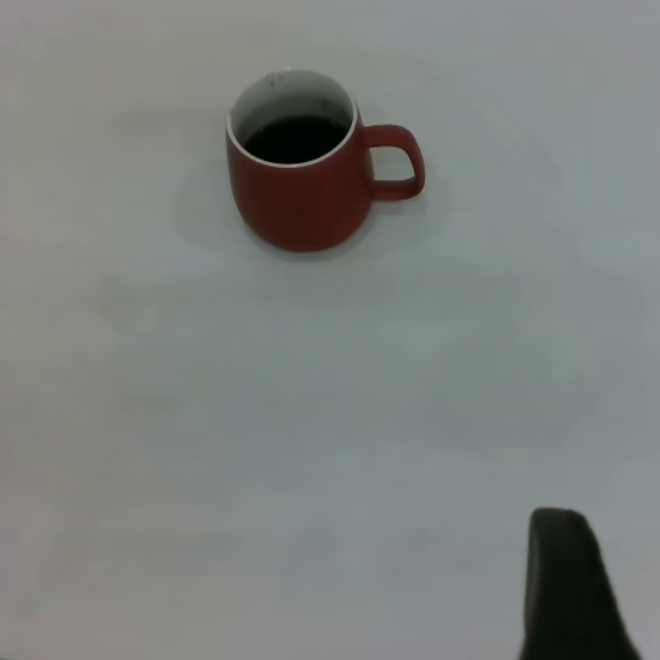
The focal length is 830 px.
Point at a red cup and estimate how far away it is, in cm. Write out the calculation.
Pixel: (303, 165)
Opposite edges: (264, 77), (359, 227)
Span in pixels = sqrt((359 - 264)^2 + (227 - 77)^2) = 178 px
True span ≈ 11.3 cm
Distance = focal length * true span / span in pixels = 830 * 11.3 / 178 = 52.7 cm
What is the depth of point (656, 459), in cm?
50.1
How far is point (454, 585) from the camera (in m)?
0.46
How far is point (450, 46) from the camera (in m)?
0.67
